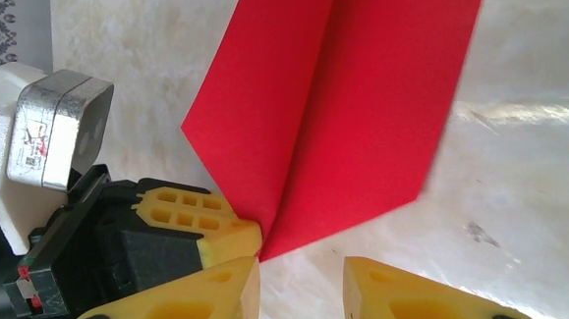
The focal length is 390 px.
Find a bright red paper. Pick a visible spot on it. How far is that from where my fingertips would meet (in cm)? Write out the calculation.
Where the fingertips would meet: at (302, 274), depth ≈ 9.3 cm
Bright red paper: at (310, 154), depth ≈ 19.8 cm
Forward = object depth − fingertip depth = 19.8 − 9.3 = 10.5 cm
Right of the fingertips ≈ 0.4 cm
Down from the fingertips ≈ -2.2 cm
Distance = √(forward² + right² + down²) = √(10.5² + 0.4² + (-2.2)²) = 10.7 cm
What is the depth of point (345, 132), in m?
0.182
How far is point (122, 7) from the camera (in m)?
0.364
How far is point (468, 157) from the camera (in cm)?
14.4
